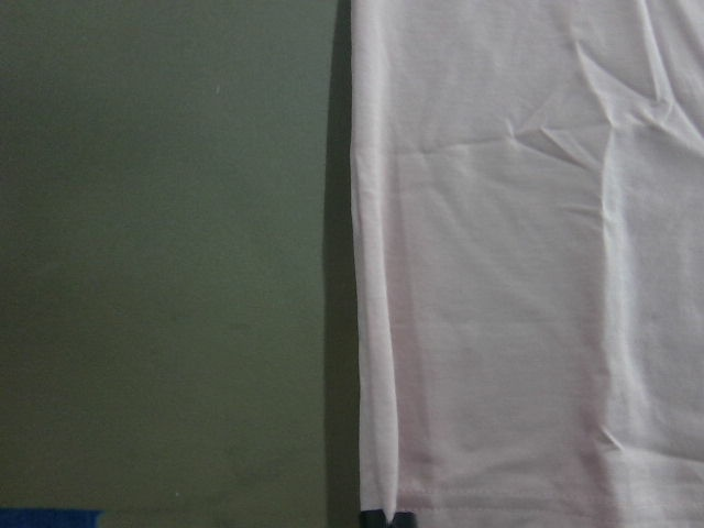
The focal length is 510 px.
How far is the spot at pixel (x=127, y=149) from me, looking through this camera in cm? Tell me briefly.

About 17.1 centimeters.

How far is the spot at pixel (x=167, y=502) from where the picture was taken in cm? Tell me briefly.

15.9 centimeters from the camera.

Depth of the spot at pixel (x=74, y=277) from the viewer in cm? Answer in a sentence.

I'd estimate 16.3 centimeters.

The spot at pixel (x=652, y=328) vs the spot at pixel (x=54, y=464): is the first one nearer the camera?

No.

